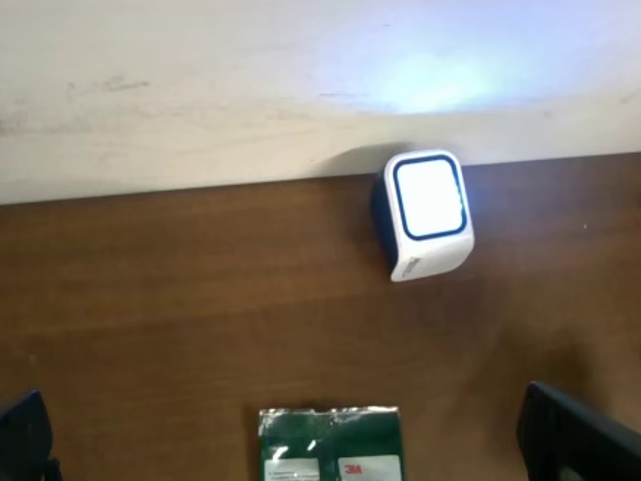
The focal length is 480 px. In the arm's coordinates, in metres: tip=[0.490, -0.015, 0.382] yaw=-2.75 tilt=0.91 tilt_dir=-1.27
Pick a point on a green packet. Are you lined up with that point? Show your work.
Green packet: at (330, 450)
Going straight down, the gripper lands at: (236, 460)
Error right in the image ≈ 0.089 m
Error up in the image ≈ 0.010 m
Image right, in the arm's axes = (cos(yaw), sin(yaw)) = (cos(-2.75), sin(-2.75)) = (-0.924, -0.382)
Image up, in the arm's axes = (-sin(yaw), cos(yaw)) = (0.382, -0.924)
Move = error right × image right + error up × image up = 0.089 × (-0.924, -0.382) + 0.010 × (0.382, -0.924) = (-0.078, -0.043) m
New position = tip + move = (0.490, -0.015) + (-0.078, -0.043) = (0.412, -0.058) m
Length of the move = √((-0.078)² + (-0.043)²) = 0.089 m
Lined up (within 0.02 m)? 0.089 ≥ 0.02, so no
